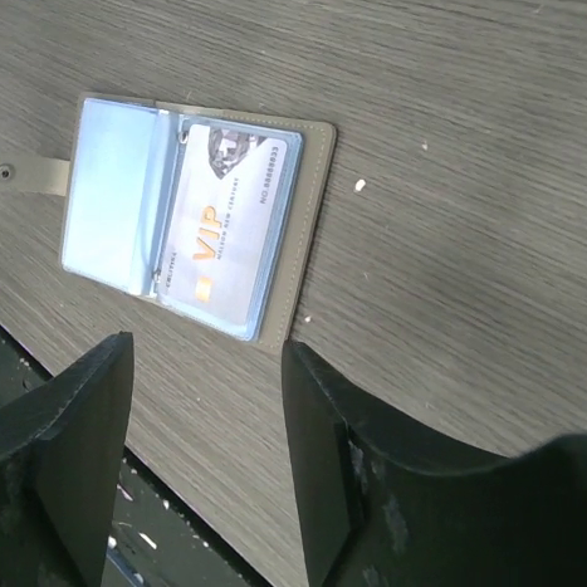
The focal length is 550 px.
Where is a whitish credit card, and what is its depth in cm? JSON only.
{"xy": [234, 159], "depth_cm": 24.7}
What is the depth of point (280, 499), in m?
0.260
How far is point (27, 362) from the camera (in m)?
0.369
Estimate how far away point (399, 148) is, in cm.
21.5
